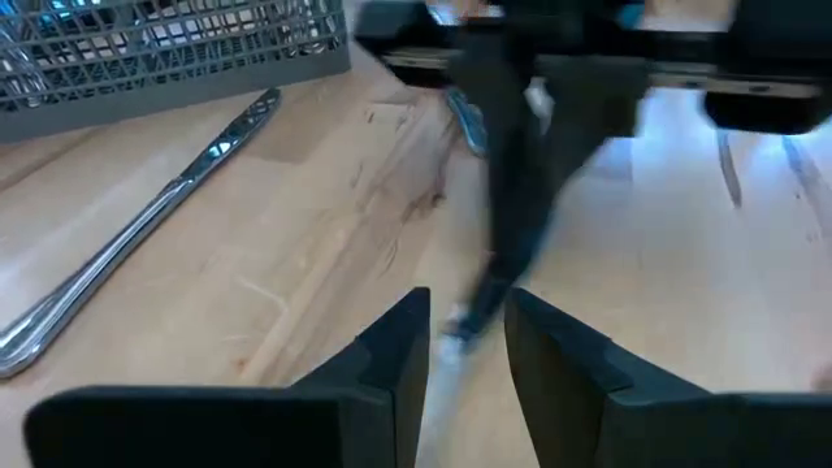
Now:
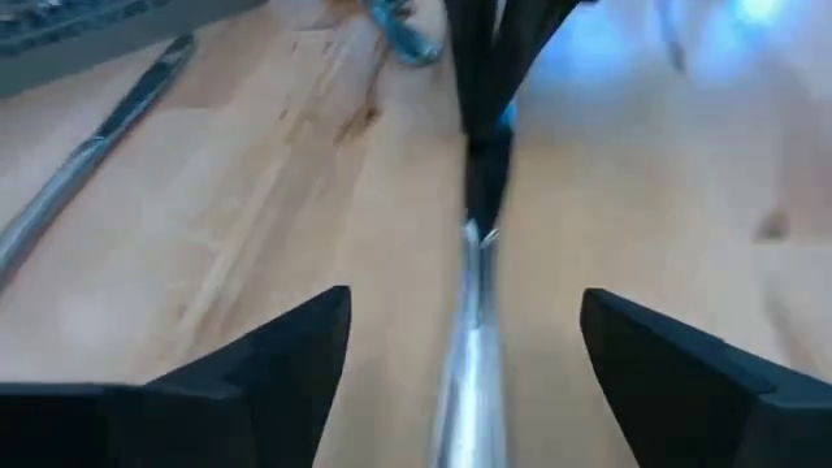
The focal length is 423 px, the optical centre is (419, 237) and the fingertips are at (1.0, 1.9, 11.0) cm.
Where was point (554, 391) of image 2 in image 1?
out of view
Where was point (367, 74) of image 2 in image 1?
[436, 156]
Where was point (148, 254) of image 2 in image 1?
[217, 301]
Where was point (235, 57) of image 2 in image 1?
[316, 119]
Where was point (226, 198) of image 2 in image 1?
[295, 257]
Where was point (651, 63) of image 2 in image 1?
[703, 182]
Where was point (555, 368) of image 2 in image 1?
out of view
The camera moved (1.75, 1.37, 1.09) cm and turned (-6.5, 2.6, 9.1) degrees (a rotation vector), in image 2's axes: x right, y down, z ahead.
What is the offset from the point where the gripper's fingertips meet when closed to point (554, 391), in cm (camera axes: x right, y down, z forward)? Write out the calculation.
Match in image 1: out of view, so can't triangulate
Depth ≈ 11.4 cm
Right of the camera = (x − centre x) × depth ÷ focal length = (554 − 419) × 11.4 ÷ 423 = 3.6 cm
Down from the camera = (y − centre y) × depth ÷ focal length = (391 − 237) × 11.4 ÷ 423 = 4.2 cm
Offset = (right, down, depth) − fingertips = (3.6, 4.2, 11.4) − (1.0, 1.9, 11.0) = (2.6, 2.3, 0.4) cm
If I closed now, would that point be between the fingertips? no
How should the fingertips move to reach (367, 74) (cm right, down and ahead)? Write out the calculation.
Match in image 1: (436, 156)
Lens distortion: small
With the camera's turn undone = (436, 156) rotated by (6.5, -2.6, -9.1) degrees = (400, 105)
Shift in x = 400 − 367 = 33 px
Pixels from centre = 400 − 419 = -19 px
Depth = (focal length × move right − pixels from centre × move ahead) ÷ shift = (423 × 1.75 − (-19) × 1.09) ÷ 33 = (740.25 − (-20.71)) ÷ 33 = 760.96 ÷ 33 = 23.1 cm
Right of the camera = (x − centre x) × depth ÷ focal length = (367 − 419) × 23.1 ÷ 423 = -2.8 cm
Down from the camera = (y − centre y) × depth ÷ focal length = (74 − 237) × 23.1 ÷ 423 = -8.9 cm
Offset = (right, down, depth) − fingertips = (-2.8, -8.9, 23.1) − (1.0, 1.9, 11.0) = (-3.8, -10.8, 12.1) cm
If I closed now, would that point be between the fingertips? no
